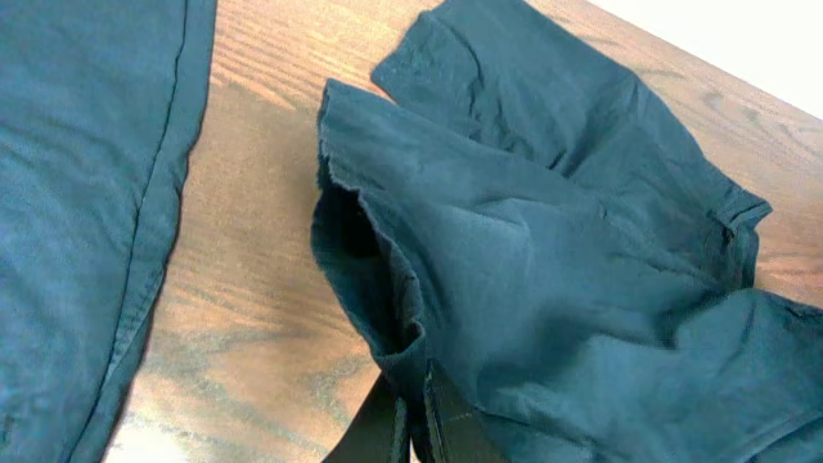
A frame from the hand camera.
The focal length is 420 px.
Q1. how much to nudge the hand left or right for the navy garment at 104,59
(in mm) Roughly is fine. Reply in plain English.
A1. Approximately 233 millimetres left.

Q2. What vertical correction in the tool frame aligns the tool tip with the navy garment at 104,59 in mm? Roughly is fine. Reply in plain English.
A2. Move 52 millimetres up.

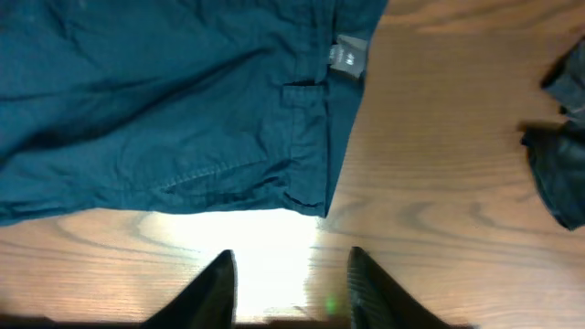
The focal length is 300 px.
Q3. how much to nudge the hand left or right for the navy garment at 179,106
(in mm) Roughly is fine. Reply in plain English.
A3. Approximately 106 millimetres left.

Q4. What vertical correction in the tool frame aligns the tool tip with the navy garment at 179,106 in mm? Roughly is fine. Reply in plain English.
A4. Move 3 millimetres up.

